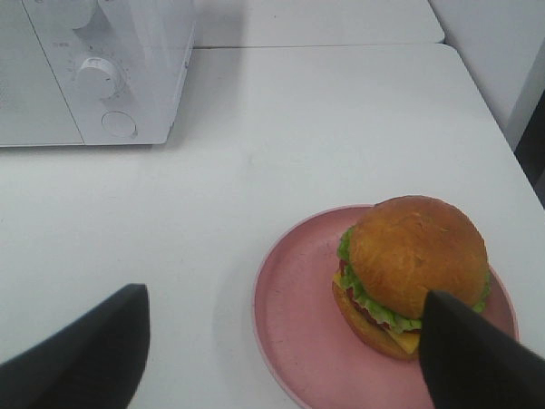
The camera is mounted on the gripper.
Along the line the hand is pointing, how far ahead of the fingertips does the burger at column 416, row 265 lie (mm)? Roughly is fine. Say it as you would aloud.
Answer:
One hundred sixty-nine millimetres.
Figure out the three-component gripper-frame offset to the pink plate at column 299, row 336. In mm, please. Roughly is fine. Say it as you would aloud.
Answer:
Right: eleven millimetres / down: one hundred sixty-three millimetres / forward: two hundred four millimetres.
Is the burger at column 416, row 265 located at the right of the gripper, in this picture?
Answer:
Yes.
